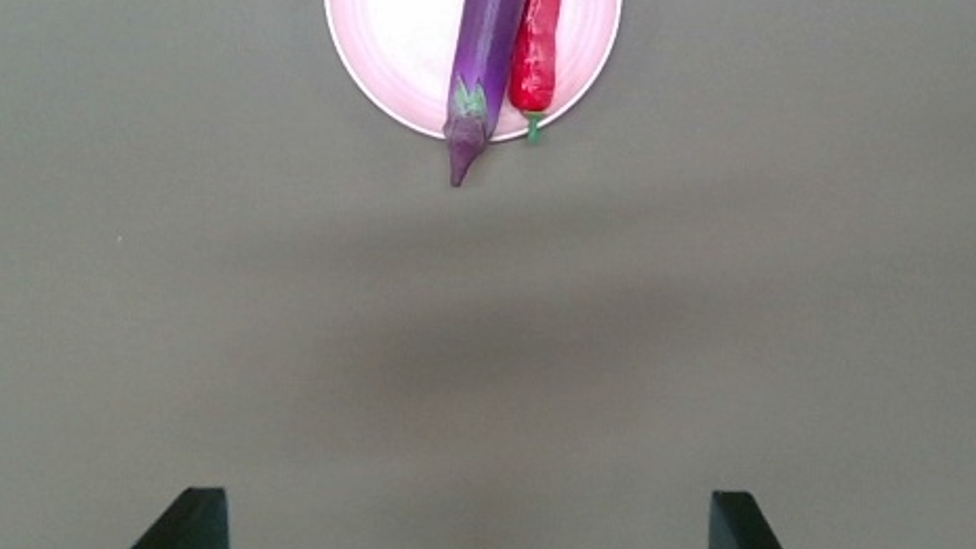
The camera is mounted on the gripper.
The alignment correction needed for the chili pepper at 533,55 in the gripper's own frame is 16 mm to the right and 124 mm up.
From where the picture was taken, the chili pepper at 533,55 is about 540 mm away.
